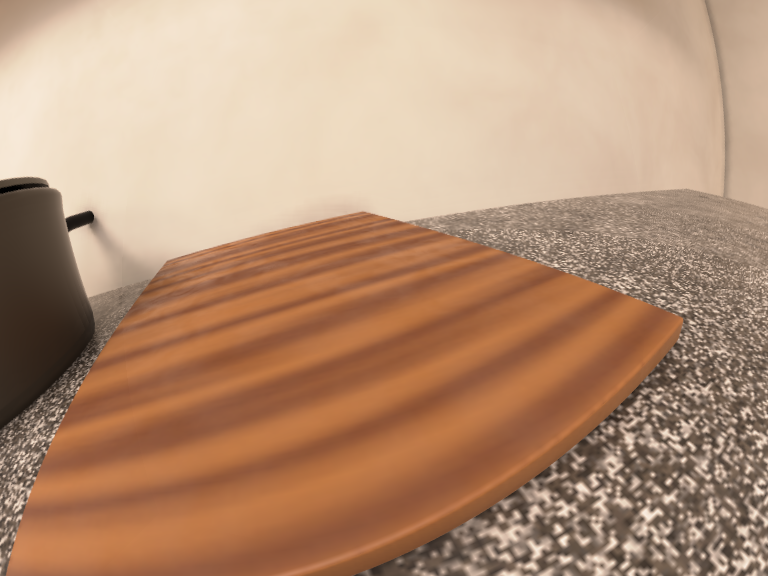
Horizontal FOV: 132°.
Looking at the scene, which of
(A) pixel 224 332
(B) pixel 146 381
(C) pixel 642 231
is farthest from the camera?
(C) pixel 642 231

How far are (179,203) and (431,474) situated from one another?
1.664 feet

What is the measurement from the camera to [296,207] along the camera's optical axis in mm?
486

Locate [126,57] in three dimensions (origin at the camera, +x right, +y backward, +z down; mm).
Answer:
(-397, -316, -355)

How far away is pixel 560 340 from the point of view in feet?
0.415

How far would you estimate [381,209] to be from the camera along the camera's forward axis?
0.526 m

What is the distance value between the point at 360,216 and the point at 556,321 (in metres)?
0.352

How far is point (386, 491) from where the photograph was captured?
0.076m

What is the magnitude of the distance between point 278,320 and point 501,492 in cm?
14.3

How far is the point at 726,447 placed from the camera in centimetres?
6.4

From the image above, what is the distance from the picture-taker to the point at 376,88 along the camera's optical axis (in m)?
0.455

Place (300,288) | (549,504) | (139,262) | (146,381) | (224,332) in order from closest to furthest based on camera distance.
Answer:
1. (549,504)
2. (146,381)
3. (224,332)
4. (300,288)
5. (139,262)

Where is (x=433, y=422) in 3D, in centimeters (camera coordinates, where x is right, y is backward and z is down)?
(1.5, -9.8, 4.2)

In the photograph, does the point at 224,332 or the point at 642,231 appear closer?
the point at 224,332

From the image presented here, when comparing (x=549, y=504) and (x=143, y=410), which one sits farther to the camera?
(x=143, y=410)

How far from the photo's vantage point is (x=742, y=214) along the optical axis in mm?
358

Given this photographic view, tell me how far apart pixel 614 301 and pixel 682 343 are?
4.6cm

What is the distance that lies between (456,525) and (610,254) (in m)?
0.269

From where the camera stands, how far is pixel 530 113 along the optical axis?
53.9 centimetres

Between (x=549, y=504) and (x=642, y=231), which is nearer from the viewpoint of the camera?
(x=549, y=504)

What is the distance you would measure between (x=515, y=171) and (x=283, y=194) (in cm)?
41.9

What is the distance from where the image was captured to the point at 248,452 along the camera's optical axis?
0.092 m

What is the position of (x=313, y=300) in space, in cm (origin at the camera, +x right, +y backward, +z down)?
(-4.3, -20.0, 0.8)
